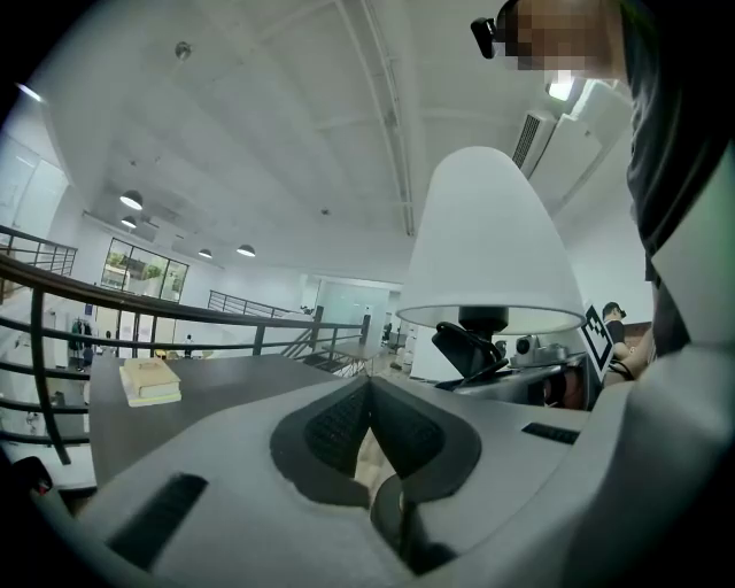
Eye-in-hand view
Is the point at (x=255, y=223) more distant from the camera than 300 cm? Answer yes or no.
Yes
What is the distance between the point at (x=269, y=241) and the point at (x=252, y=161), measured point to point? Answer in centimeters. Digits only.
302.6
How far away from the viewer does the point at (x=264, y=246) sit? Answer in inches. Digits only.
209.9
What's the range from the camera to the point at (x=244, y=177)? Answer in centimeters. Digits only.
298.9
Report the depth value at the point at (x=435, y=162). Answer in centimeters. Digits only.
223.7
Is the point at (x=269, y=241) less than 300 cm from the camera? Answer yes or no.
No
